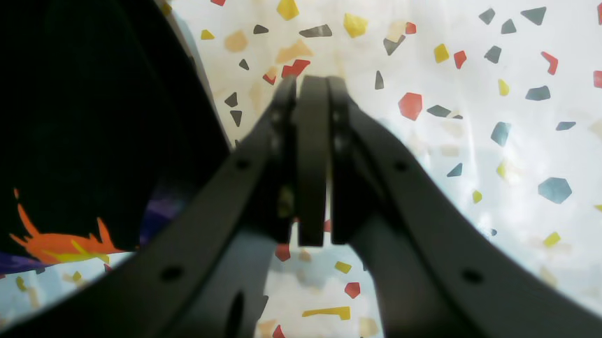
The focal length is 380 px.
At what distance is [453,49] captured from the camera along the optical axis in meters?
0.181

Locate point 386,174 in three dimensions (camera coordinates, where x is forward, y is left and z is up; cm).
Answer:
(8.0, -1.8, -0.1)

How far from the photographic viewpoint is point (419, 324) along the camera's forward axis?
0.216ft

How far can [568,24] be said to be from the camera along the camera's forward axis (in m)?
0.166

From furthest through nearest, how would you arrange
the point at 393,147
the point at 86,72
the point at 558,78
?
1. the point at 86,72
2. the point at 558,78
3. the point at 393,147

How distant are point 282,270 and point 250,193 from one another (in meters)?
0.171

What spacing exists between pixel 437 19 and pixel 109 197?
0.703ft

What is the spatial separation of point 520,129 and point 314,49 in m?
0.111

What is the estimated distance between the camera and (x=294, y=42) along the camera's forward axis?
7.86 inches

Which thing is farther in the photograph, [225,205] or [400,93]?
[400,93]

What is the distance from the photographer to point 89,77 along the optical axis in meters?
0.230

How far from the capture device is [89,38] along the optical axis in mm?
223

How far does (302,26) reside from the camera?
7.71 inches

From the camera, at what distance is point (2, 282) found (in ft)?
0.993

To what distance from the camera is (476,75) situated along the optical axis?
0.181 m

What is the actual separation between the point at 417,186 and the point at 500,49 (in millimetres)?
137

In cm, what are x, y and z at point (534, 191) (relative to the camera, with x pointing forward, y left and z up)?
(18.9, -11.8, -1.1)

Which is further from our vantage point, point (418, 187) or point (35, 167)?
point (35, 167)

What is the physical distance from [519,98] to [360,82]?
0.078 meters

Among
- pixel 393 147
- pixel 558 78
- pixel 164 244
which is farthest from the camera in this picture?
pixel 558 78

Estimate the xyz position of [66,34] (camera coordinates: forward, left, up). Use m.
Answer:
(0.227, 0.138, 0.080)

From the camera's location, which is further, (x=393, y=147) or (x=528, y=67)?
(x=528, y=67)

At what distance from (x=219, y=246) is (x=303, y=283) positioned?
0.182m
